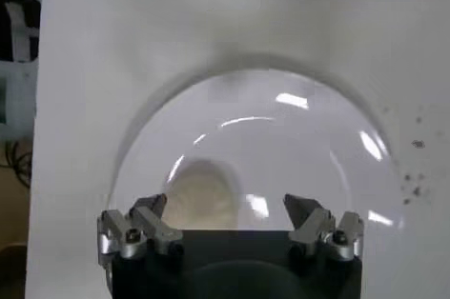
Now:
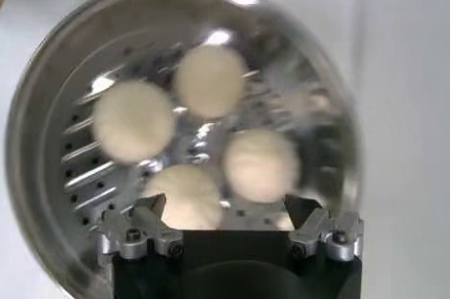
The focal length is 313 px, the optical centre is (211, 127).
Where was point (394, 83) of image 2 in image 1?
out of view
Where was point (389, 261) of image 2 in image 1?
out of view
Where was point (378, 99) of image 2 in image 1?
out of view
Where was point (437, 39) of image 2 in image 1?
out of view
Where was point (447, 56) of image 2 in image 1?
out of view
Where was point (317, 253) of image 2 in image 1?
on the gripper
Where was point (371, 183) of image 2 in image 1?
out of view
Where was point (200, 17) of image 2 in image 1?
out of view
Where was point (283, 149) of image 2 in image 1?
out of view
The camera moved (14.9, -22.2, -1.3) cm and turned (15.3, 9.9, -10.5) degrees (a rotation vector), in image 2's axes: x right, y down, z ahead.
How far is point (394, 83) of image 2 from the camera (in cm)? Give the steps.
Same point in image 1: out of view, so can't triangulate
Estimated depth ≈ 51.9 cm
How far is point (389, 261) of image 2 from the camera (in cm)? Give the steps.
Same point in image 1: out of view, so can't triangulate
Estimated depth ≈ 44.7 cm
